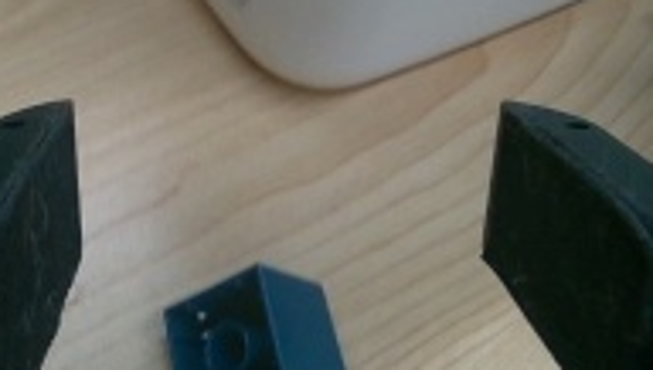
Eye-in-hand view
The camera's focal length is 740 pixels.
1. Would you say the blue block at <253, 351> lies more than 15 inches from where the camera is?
No
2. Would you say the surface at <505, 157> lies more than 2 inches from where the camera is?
Yes
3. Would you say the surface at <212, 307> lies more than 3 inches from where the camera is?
Yes
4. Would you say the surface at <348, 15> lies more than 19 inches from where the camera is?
No
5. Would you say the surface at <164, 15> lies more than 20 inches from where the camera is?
No
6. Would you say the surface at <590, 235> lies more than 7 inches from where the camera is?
No
